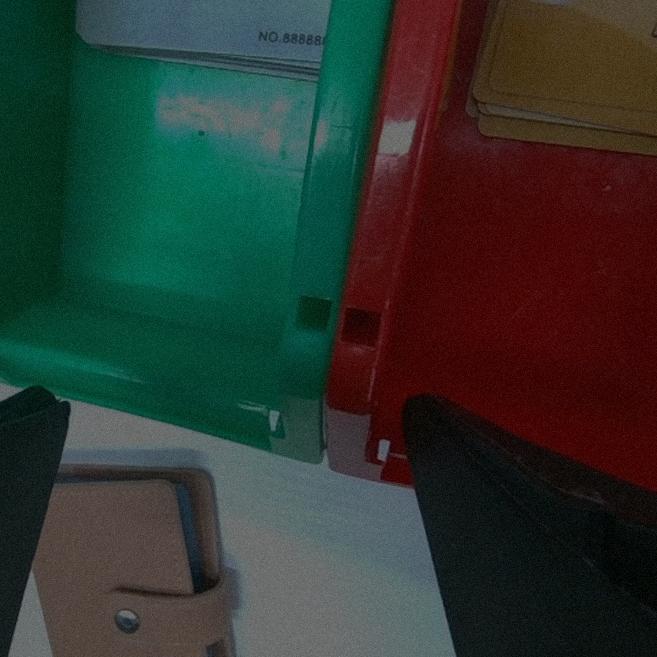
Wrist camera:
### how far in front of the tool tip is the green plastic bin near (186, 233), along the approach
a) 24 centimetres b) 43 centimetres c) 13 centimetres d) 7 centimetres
d)

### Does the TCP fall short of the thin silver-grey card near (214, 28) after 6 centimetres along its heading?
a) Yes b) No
a)

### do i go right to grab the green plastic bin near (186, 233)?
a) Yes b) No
b)

